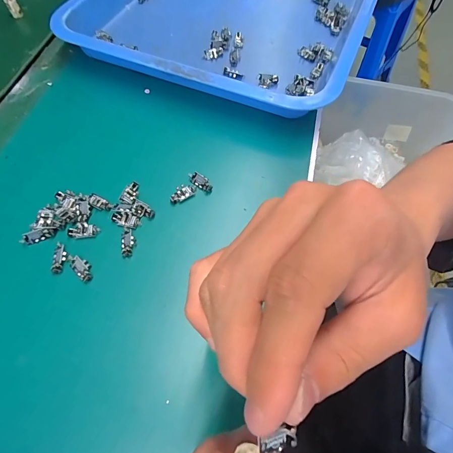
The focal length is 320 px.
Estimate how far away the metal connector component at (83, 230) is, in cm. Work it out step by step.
Opposite edges: (66, 231), (100, 229)
True span ≈ 2.9 cm
Span in the image = √((100 − 66)² + (231 − 229)²) = 34 px
Distance = focal length × true span / span in the image = 320 × 2.9 / 34 = 27.3 cm
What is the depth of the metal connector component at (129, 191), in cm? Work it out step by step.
Opposite edges: (135, 181), (124, 203)
True span ≈ 2.3 cm
Span in the image = √((135 − 124)² + (203 − 181)²) = 25 px
Distance = focal length × true span / span in the image = 320 × 2.3 / 25 = 29.4 cm
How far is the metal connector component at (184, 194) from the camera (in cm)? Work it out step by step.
Opposite edges: (170, 201), (195, 186)
True span ≈ 2.7 cm
Span in the image = √((195 − 170)² + (201 − 186)²) = 29 px
Distance = focal length × true span / span in the image = 320 × 2.7 / 29 = 29.8 cm
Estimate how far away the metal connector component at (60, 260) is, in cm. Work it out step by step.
Opposite edges: (64, 244), (53, 273)
True span ≈ 2.6 cm
Span in the image = √((64 − 53)² + (273 − 244)²) = 31 px
Distance = focal length × true span / span in the image = 320 × 2.6 / 31 = 26.8 cm
